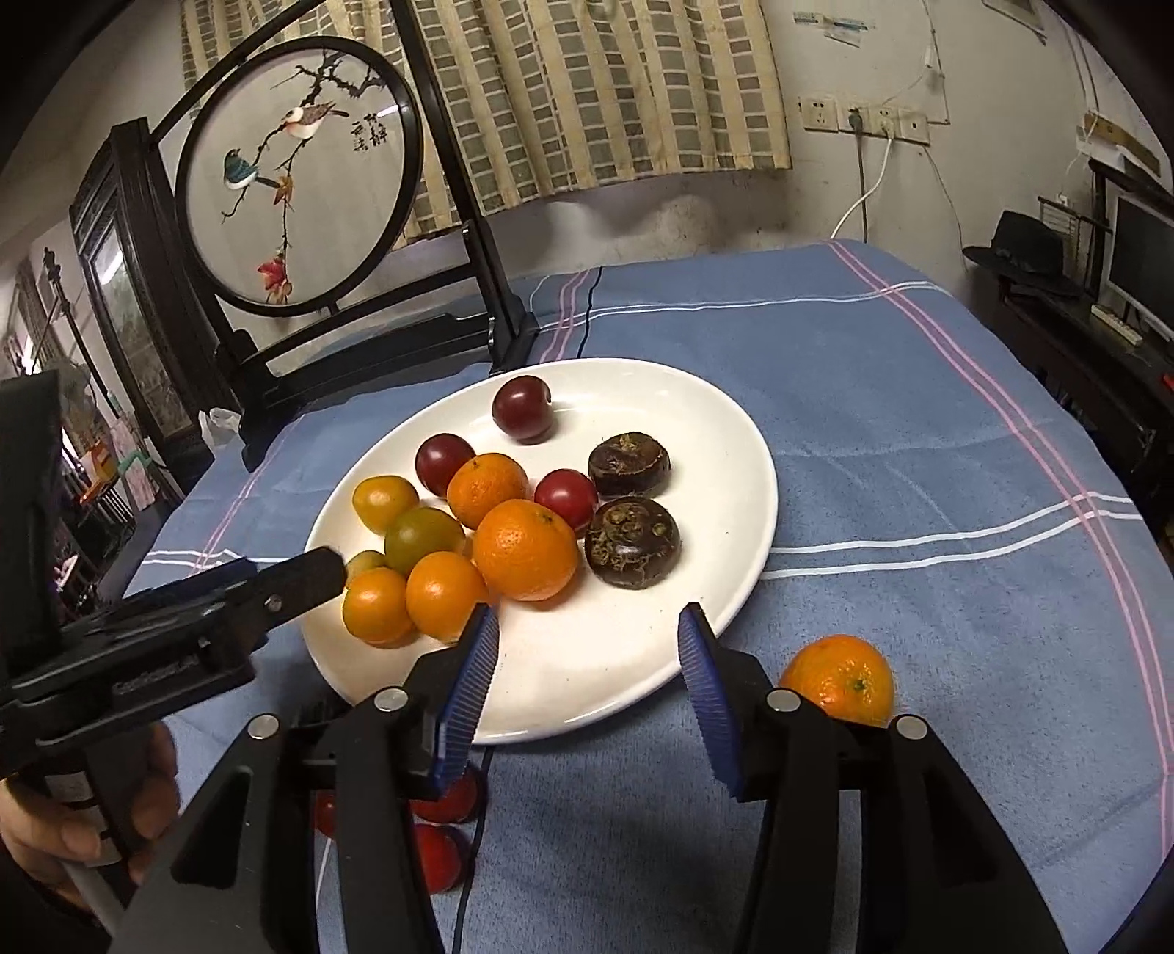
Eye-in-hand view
Q1. Judging by the image, how wide do you think the dark brown fruit @ column 633, row 538 is? Use a full sentence.
A1. Width-wise, the dark brown fruit @ column 633, row 538 comes in at 1.6 inches.

Q2. Judging by the image, how wide do you think the large orange mandarin @ column 523, row 548 is? Use a full sentence.
A2. Width-wise, the large orange mandarin @ column 523, row 548 comes in at 1.8 inches.

Q3. depth of the large orange mandarin @ column 523, row 548
Use a full sentence.
A3. From the lens, the large orange mandarin @ column 523, row 548 is about 7.1 inches away.

Q4. How far into the scene is the white plate @ column 580, row 660, counting from the camera? Use a full sentence.
A4. The distance between the camera and the white plate @ column 580, row 660 comes out to 7.0 inches.

